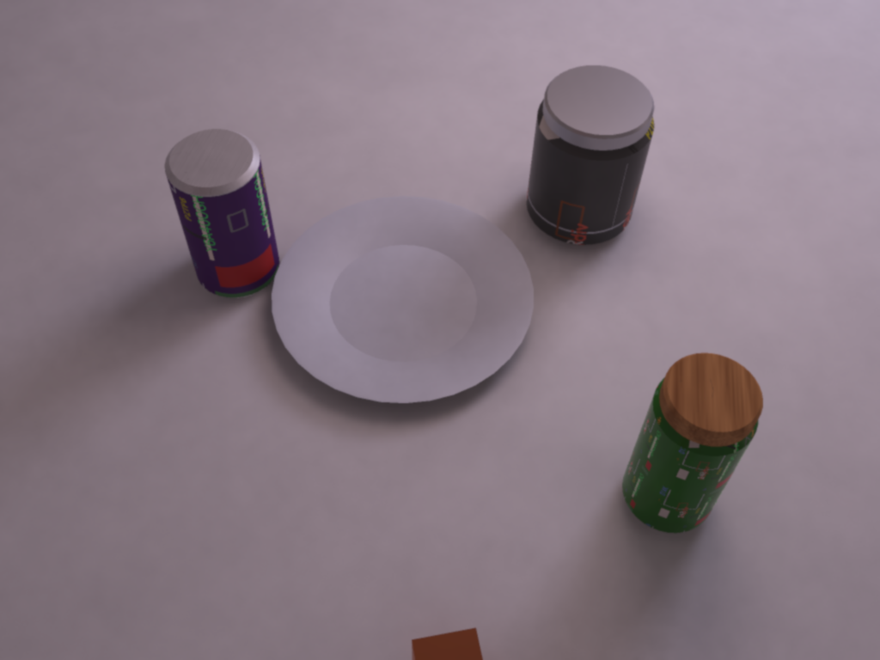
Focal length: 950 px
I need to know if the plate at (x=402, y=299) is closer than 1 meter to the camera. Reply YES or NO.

YES.

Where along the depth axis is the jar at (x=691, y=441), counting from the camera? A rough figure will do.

About 0.54 meters.

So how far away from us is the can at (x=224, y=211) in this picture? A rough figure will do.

About 0.66 meters.

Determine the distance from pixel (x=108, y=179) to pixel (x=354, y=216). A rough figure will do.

About 0.22 meters.

